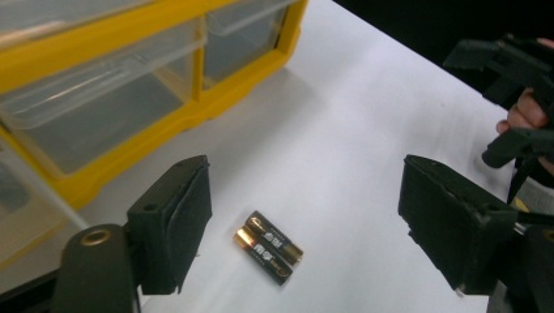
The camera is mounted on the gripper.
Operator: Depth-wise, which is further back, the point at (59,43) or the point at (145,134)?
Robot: The point at (145,134)
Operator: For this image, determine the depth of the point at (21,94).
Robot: 11.9 cm
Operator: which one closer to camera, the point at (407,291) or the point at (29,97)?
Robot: The point at (29,97)
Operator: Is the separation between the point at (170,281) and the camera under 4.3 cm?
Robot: Nope
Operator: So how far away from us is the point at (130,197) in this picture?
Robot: 21.0 cm
